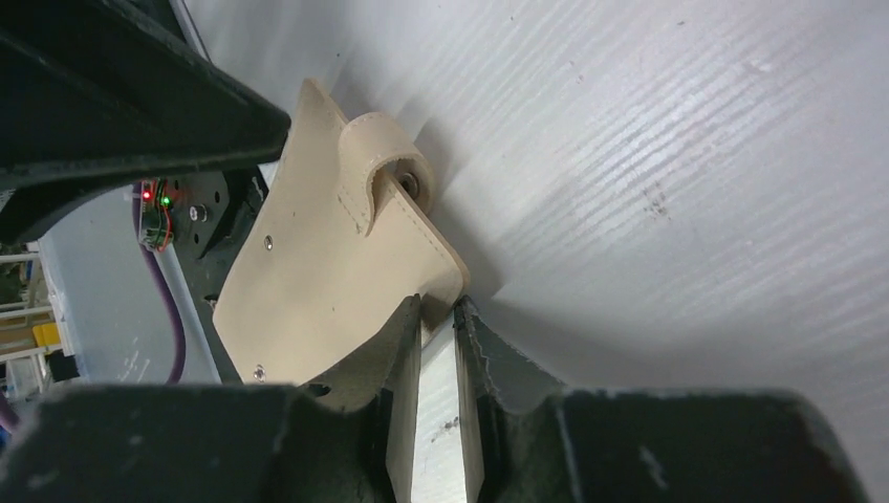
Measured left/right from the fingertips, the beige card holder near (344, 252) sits 3.5 cm left.
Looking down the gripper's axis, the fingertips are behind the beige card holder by 2.6 cm.
